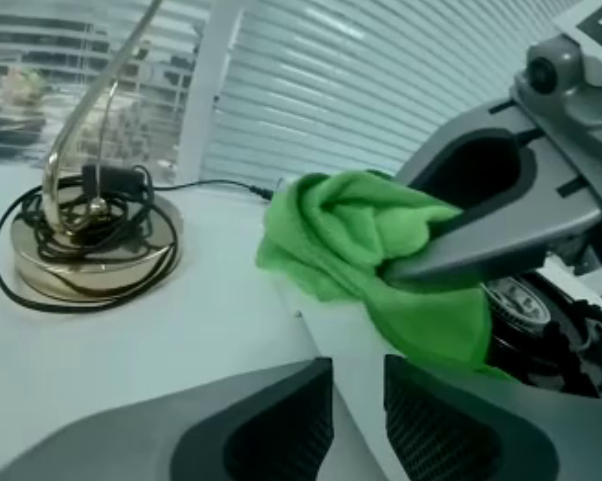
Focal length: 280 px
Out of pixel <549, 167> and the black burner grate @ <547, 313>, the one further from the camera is the black burner grate @ <547, 313>.
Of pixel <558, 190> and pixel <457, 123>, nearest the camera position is pixel <558, 190>.
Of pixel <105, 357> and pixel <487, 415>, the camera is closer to pixel <487, 415>.
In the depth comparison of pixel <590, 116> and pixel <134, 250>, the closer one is pixel <590, 116>.
